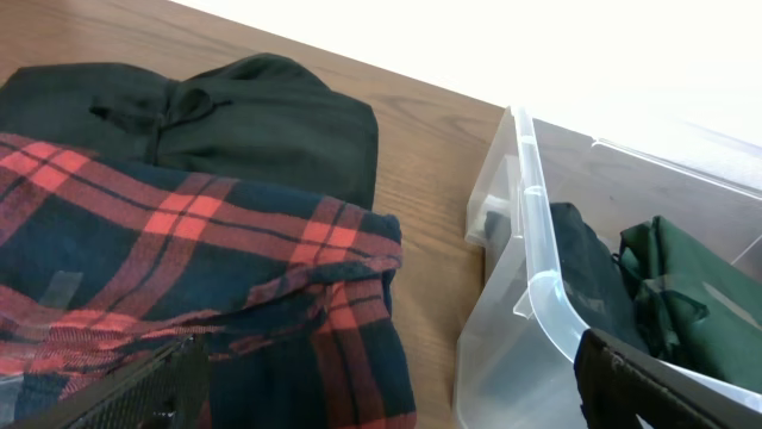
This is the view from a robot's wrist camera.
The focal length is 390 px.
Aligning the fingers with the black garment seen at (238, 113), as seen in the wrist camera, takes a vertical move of 8 millimetres up.
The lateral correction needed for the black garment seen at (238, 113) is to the left.
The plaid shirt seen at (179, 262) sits 154 millimetres from the gripper's fingertips.
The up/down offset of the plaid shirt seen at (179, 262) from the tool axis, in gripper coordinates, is 41 millimetres down.
